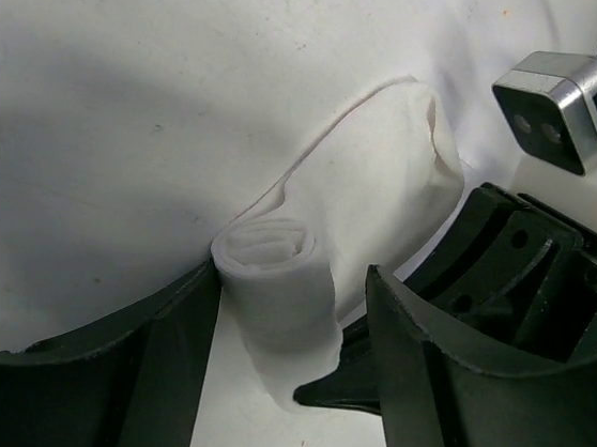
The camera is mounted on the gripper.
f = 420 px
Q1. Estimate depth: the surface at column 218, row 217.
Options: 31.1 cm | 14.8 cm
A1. 14.8 cm

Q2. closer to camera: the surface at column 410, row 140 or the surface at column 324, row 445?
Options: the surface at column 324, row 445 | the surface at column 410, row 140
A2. the surface at column 410, row 140

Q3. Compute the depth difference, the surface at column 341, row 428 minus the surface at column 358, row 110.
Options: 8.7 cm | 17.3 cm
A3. 8.7 cm

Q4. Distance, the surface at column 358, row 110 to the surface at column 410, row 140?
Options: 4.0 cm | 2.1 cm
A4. 4.0 cm

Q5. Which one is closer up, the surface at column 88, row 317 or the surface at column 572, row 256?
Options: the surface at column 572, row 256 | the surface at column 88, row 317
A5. the surface at column 88, row 317

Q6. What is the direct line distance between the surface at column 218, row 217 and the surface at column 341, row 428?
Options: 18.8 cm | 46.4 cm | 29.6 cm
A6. 18.8 cm

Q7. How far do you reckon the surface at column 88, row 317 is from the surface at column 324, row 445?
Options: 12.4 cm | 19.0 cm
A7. 19.0 cm

